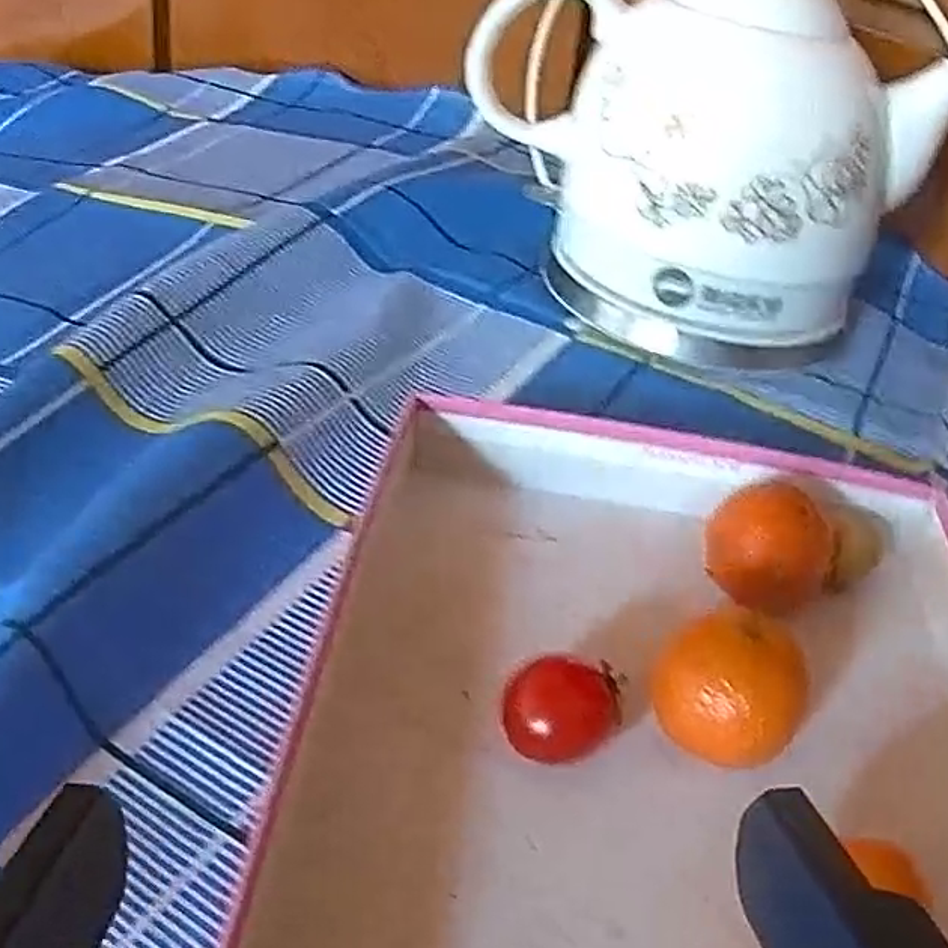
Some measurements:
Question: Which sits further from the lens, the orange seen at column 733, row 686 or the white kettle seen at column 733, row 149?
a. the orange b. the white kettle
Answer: b

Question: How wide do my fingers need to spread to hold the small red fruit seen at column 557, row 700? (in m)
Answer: 0.029 metres

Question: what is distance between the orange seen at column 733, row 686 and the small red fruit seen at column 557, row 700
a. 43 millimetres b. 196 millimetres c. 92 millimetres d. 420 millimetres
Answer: a

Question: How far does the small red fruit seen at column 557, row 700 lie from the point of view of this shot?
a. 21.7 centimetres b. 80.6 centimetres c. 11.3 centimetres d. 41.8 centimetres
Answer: a

